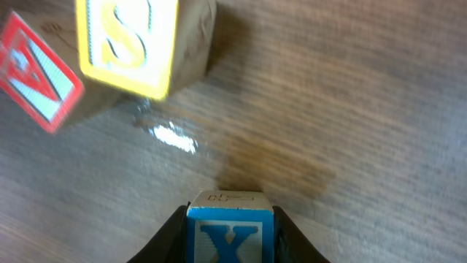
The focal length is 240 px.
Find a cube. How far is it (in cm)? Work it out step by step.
Location: (229, 215)
Endpoints: (187, 226), (273, 226)
Span in pixels = 273 - 187 = 86 px
True span ≈ 2.8 cm
Distance = focal length × true span / span in pixels = 240 × 2.8 / 86 = 7.8 cm
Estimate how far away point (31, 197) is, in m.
0.157
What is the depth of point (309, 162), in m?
0.097
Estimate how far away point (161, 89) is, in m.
0.067
